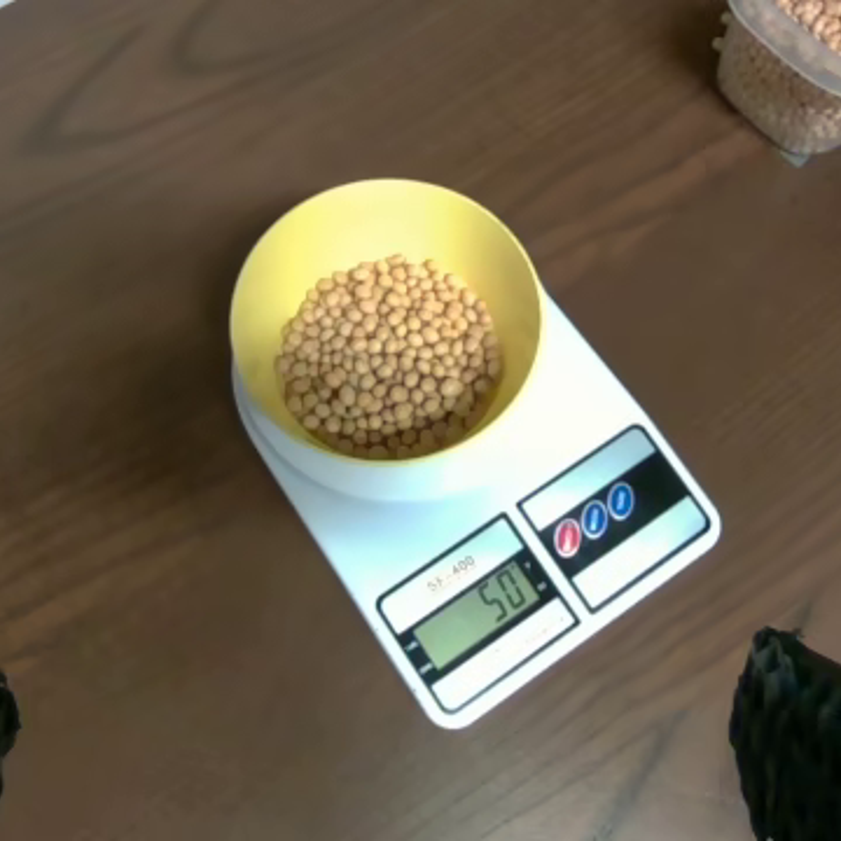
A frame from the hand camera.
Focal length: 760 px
Operator: Test item: indicate whether the white scale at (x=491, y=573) is located left or right of the gripper.
Robot: right
Operator: I want to know how far the white scale is from the camera. In inches, please. Leave out the unit.
Robot: 12.6
Operator: how much further forward from the fingertips to the bowl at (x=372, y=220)
In inches, please. Leave out the unit.
Robot: 10.1
